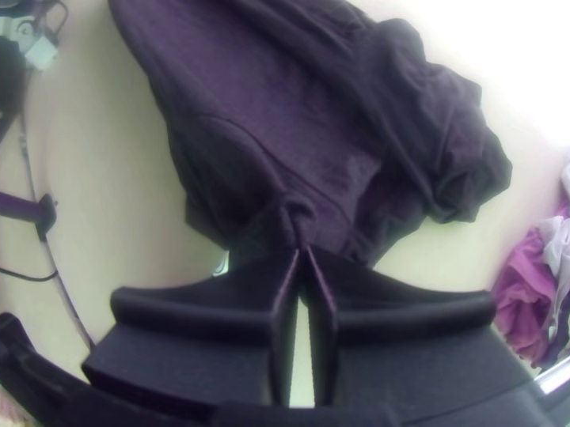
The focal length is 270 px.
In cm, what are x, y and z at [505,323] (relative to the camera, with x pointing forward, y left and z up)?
(21.0, -23.8, -13.3)

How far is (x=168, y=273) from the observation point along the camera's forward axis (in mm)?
251

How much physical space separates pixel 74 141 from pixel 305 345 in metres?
0.376

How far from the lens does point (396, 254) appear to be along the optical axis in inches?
9.54

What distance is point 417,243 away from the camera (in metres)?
0.243

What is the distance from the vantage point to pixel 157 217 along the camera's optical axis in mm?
259

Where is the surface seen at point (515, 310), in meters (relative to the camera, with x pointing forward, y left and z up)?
(0.207, -0.250, -0.120)

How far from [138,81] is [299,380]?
0.392m

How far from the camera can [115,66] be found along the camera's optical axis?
291 mm

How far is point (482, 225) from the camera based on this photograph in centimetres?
24.2

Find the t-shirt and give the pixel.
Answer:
(281, 103)

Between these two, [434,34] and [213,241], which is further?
[434,34]

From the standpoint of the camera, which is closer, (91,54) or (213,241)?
(213,241)

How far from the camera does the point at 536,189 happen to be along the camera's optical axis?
0.791 feet

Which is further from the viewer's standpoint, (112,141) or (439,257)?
(112,141)

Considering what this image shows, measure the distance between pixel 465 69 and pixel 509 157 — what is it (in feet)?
0.441

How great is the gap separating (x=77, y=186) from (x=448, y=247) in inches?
17.11

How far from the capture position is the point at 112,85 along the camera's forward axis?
287 mm
